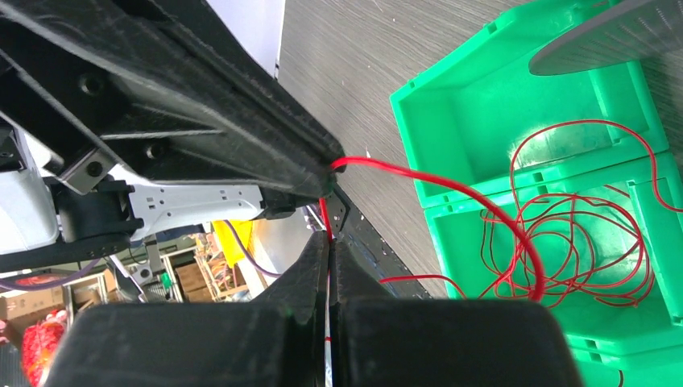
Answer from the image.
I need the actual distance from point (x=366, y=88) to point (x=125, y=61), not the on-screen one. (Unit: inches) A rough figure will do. 18 in
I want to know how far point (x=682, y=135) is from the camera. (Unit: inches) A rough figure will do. 9 in
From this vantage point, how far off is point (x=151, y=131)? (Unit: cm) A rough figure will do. 11 cm
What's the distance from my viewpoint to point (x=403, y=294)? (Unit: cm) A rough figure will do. 54 cm
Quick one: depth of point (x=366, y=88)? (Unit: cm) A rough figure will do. 50 cm
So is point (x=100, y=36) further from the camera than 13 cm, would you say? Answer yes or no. no
